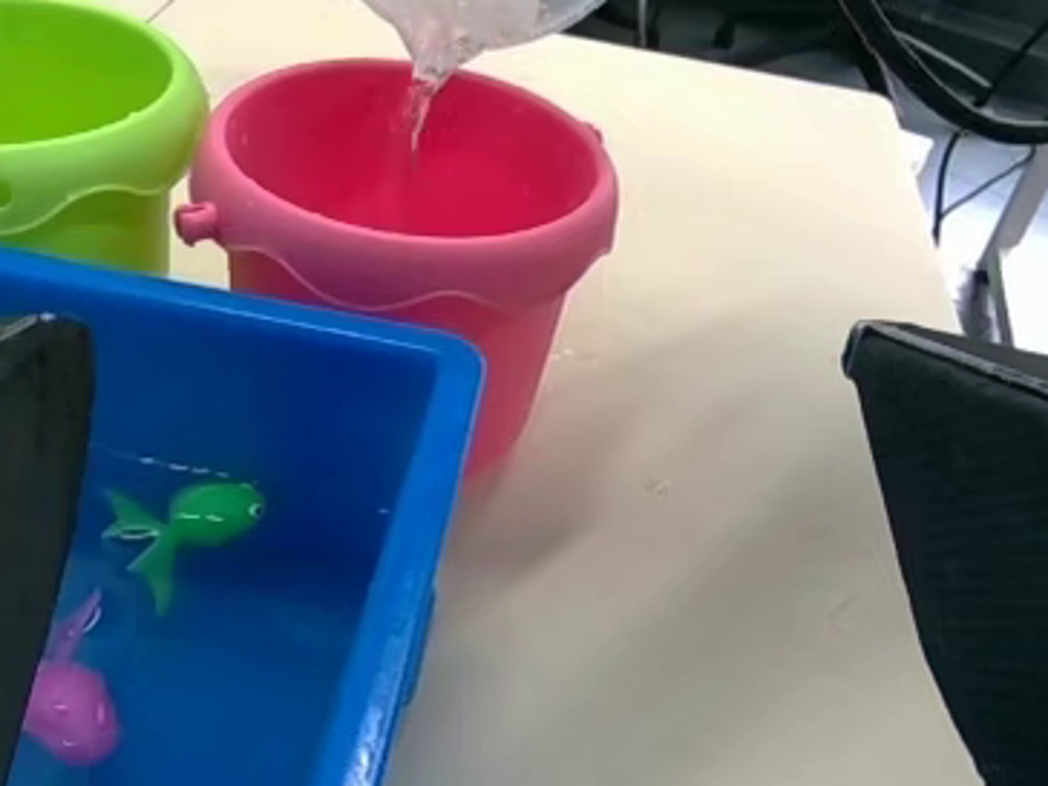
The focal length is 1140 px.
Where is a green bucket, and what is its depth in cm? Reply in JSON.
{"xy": [44, 177], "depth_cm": 30.3}
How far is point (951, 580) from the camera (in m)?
0.084
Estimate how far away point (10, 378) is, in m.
0.076
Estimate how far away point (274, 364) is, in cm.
27.6
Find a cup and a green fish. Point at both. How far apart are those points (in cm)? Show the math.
Cup: at (358, 243), depth ≈ 28.7 cm
Green fish: at (217, 511), depth ≈ 29.0 cm
Gap across the image ≈ 7.7 cm
Depth gap = 29.0 − 28.7 = 0.3 cm
Total distance = √(gap across the image² + depth gap²) = √(7.7² + 0.3²) = 7.7 cm
